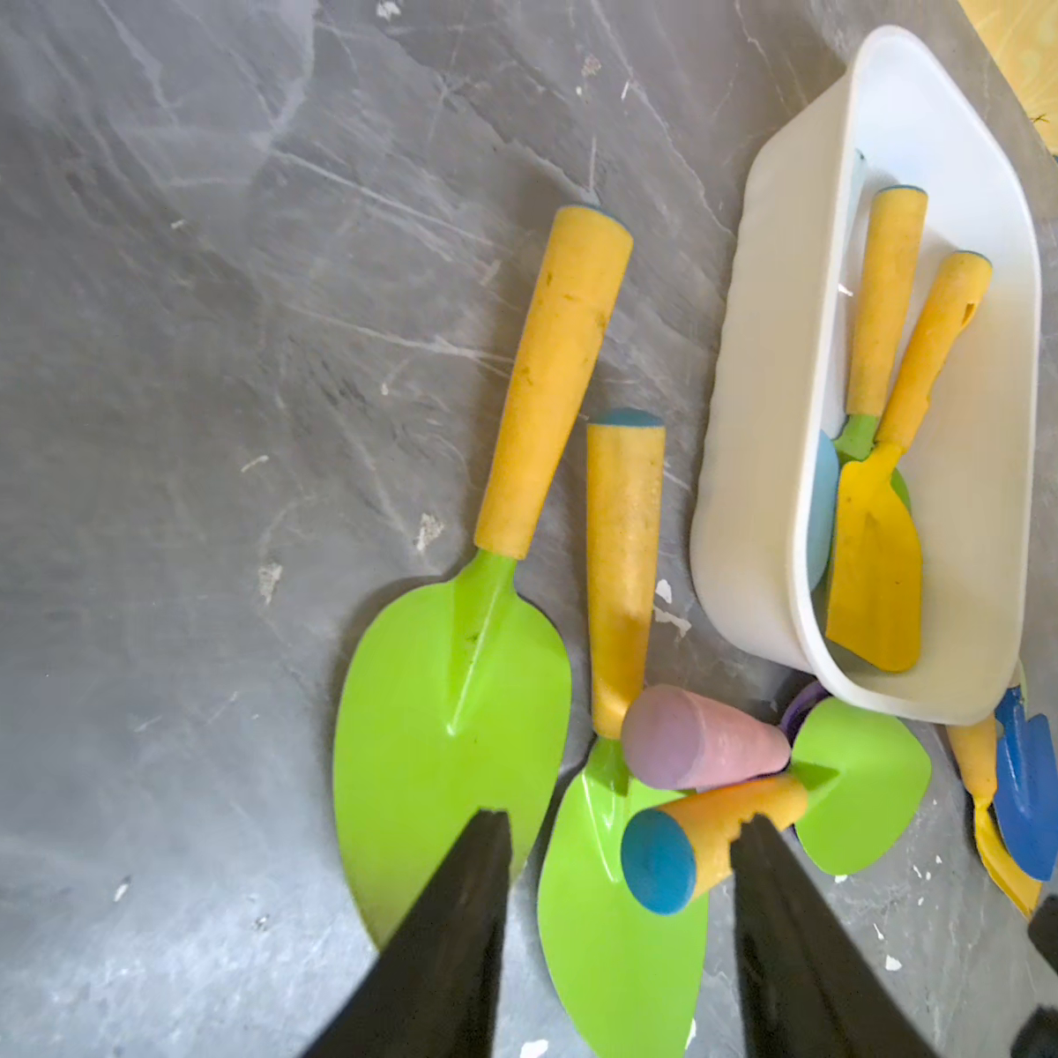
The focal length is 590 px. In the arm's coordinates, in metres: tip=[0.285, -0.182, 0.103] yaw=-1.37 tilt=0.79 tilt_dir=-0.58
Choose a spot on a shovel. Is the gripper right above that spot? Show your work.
Shovel: pixel (456, 696)
Spot straight below the gripper: (416, 715)
Offset right in the image ≈ 0.013 m
Offset up in the image ≈ 0.003 m
Image right, in the arm's axes = (cos(yaw), sin(yaw)) = (cos(-1.37), sin(-1.37)) = (0.199, -0.980)
Image up, in the arm's axes = (-sin(yaw), cos(yaw)) = (0.980, 0.199)
Move = offset right * image right + offset up * image up = 0.013 * (0.199, -0.980) + 0.003 * (0.980, 0.199) = (0.006, -0.012) m
New position = tip + move = (0.285, -0.182) + (0.006, -0.012) = (0.291, -0.194) m
Length of the move = sqrt(0.006^2 + (-0.012)^2) = 0.013 m
Lined up (within 0.02 m)? 0.013 < 0.02, so yes
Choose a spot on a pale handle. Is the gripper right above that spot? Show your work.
Pale handle: pixel (584, 262)
Spot straight below the gripper: (416, 715)
Offset right in the image ≈ 0.036 m
Offset up in the image ≈ 0.123 m
Image right, in the arm's axes = (cos(yaw), sin(yaw)) = (cos(-1.37), sin(-1.37)) = (0.199, -0.980)
Image up, in the arm's axes = (-sin(yaw), cos(yaw)) = (0.980, 0.199)
Move = offset right * image right + offset up * image up = 0.036 * (0.199, -0.980) + 0.123 * (0.980, 0.199) = (0.128, -0.011) m
New position = tip + move = (0.285, -0.182) + (0.128, -0.011) = (0.413, -0.193) m
Length of the move = sqrt(0.128^2 + (-0.011)^2) = 0.128 m
Lined up (within 0.02 m)? 0.128 >= 0.02, so no
